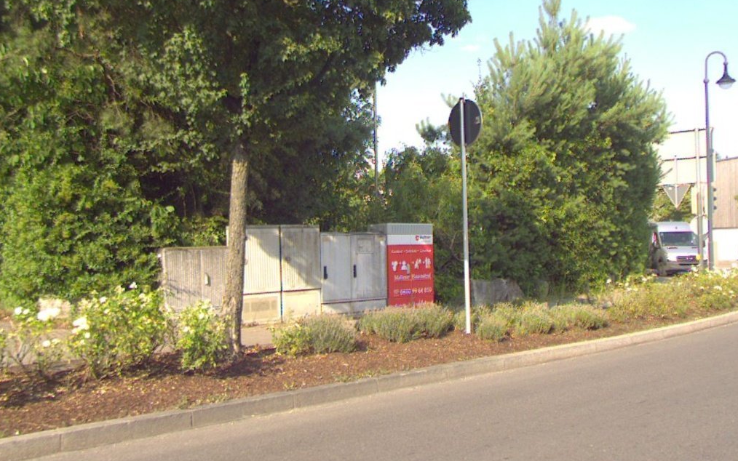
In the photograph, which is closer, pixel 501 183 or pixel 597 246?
pixel 501 183

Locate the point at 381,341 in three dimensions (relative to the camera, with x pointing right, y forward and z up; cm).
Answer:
(14, 874, -129)

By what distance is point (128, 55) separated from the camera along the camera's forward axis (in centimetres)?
649

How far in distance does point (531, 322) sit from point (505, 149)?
676 cm

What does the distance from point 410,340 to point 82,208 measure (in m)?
4.54

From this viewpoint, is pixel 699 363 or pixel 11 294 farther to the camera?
pixel 11 294

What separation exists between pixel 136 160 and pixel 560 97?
9762 mm

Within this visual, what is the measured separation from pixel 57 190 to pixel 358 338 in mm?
4311

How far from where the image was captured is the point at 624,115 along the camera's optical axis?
59.9ft

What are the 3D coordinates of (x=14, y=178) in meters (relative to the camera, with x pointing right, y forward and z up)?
(-4.73, 9.31, 0.67)

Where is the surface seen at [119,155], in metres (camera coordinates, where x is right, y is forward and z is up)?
(-3.32, 9.39, 0.96)

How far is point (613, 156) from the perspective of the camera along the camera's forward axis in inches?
741

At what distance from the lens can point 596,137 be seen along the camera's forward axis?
1684cm

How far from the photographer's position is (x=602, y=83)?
771 inches

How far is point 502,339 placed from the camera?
901cm

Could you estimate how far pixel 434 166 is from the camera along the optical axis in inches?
705

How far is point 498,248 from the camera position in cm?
1466

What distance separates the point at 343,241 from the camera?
11.7 m

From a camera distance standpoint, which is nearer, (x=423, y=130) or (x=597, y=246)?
(x=423, y=130)

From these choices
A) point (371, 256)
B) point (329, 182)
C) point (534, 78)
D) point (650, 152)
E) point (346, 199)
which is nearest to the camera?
point (371, 256)

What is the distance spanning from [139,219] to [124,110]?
147 cm

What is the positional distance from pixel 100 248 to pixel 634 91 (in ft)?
49.1

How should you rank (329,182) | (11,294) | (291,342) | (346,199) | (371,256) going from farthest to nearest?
(346,199)
(329,182)
(371,256)
(11,294)
(291,342)
